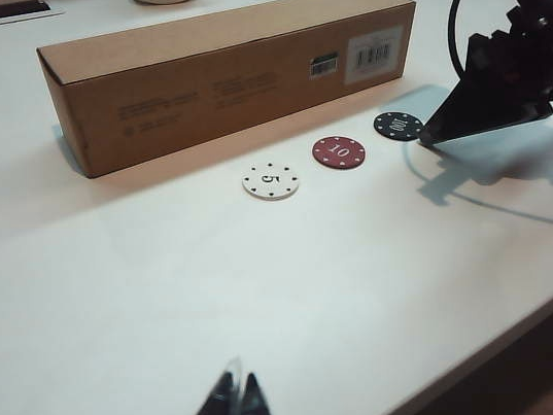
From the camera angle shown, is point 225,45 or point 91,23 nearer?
point 225,45

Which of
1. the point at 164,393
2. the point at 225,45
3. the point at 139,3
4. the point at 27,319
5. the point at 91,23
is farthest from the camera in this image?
the point at 139,3

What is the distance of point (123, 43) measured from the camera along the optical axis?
316mm

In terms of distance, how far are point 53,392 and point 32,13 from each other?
19.04 inches

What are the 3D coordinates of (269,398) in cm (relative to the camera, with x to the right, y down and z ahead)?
(-0.3, 8.2, 20.2)

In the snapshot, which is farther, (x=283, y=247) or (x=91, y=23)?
(x=91, y=23)

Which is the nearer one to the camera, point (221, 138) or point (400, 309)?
point (400, 309)

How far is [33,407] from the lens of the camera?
19.7cm

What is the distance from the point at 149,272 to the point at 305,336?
9.1cm

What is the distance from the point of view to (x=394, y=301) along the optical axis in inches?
9.49

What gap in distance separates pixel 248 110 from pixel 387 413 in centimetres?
23.5

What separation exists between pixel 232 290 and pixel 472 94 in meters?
0.203

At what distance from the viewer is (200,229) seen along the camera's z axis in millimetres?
279

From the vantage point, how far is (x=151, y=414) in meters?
0.196

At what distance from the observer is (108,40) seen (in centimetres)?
32.0

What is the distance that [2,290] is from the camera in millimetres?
243

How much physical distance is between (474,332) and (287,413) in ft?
0.327

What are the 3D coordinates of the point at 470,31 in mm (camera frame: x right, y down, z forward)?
(217, -198, 523)

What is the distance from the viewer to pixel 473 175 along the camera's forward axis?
0.323 meters

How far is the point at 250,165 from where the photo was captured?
328 mm

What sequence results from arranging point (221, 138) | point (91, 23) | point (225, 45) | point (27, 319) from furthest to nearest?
point (91, 23) > point (221, 138) > point (225, 45) > point (27, 319)

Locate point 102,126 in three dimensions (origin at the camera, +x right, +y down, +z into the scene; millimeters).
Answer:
(-109, -51, 295)

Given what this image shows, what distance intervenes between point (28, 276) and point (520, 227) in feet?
0.927
